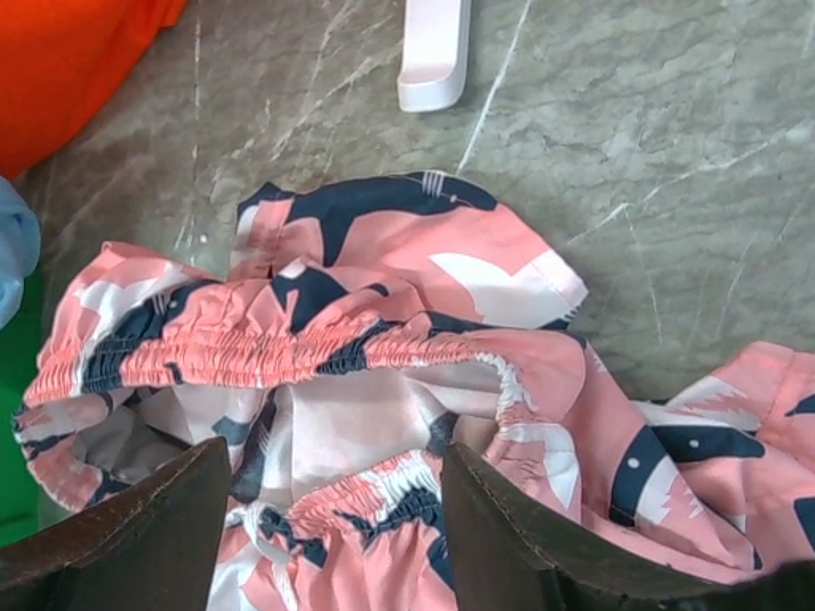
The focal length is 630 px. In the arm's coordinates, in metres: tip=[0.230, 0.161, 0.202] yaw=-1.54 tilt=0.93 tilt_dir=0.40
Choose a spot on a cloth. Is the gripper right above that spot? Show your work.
Cloth: at (385, 324)
Where the gripper would land: (476, 413)
Error right in the image ≈ -0.025 m
Error up in the image ≈ 0.036 m
Image right, in the arm's axes = (cos(yaw), sin(yaw)) = (cos(-1.54), sin(-1.54)) = (0.031, -1.000)
Image up, in the arm's axes = (-sin(yaw), cos(yaw)) = (1.000, 0.031)
Move = error right × image right + error up × image up = -0.025 × (0.031, -1.000) + 0.036 × (1.000, 0.031) = (0.035, 0.026) m
Goal = tip + move = (0.230, 0.161) + (0.035, 0.026) = (0.265, 0.187) m
Distance to move = √(0.035² + 0.026²) = 0.044 m
Lined up (within 0.02 m)? 0.044 ≥ 0.02, so no
